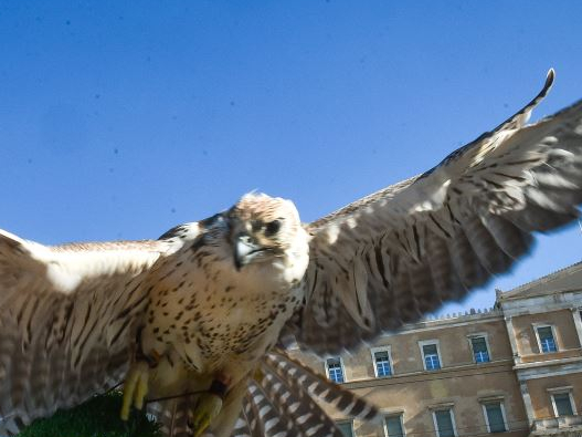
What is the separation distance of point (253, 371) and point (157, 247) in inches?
33.6

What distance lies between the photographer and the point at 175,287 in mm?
3229

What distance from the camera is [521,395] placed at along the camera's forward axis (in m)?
56.0

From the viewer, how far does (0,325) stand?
278 cm

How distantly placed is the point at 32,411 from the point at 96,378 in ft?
1.11

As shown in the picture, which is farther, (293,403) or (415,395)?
(415,395)

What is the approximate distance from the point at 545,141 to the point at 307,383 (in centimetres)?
184

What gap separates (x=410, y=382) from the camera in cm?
5583

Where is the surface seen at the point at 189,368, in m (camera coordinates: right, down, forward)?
(-0.43, 0.63, 3.34)

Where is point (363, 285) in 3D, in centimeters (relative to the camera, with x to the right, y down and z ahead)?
(37, 35, 432)

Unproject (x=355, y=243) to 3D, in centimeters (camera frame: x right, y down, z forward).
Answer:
(31, 13, 415)

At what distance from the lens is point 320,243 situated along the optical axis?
158 inches

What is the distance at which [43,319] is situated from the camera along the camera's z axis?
2.91m

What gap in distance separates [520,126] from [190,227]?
172cm

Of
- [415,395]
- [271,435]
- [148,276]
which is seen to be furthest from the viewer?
[415,395]

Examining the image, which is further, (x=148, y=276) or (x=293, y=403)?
(x=293, y=403)

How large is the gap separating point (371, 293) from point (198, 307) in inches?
56.4

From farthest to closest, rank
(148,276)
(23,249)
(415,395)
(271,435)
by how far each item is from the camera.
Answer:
(415,395)
(271,435)
(148,276)
(23,249)

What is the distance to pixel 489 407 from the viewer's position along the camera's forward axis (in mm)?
55909

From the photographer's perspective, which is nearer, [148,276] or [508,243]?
[148,276]

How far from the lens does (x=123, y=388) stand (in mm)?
3059

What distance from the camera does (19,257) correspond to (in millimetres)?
2612

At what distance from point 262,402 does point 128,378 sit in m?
1.77
